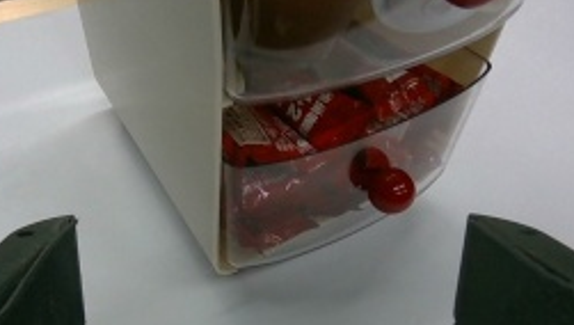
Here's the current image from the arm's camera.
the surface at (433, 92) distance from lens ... 206 mm
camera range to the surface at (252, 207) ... 179 mm
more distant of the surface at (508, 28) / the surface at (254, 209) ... the surface at (508, 28)
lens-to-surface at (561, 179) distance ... 290 mm
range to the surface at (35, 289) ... 73 mm
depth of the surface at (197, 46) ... 138 mm
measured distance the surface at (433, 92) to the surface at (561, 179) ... 130 mm
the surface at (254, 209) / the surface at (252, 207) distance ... 2 mm
